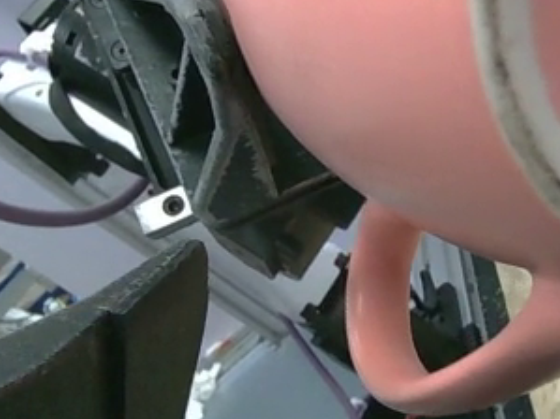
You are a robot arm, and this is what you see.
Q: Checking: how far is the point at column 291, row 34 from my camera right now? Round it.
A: 3 inches.
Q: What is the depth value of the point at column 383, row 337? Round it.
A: 5 inches.
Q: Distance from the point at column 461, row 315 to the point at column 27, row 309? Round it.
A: 42 inches.
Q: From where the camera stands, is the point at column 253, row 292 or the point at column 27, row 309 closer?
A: The point at column 253, row 292.
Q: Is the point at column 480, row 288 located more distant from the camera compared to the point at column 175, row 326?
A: Yes.
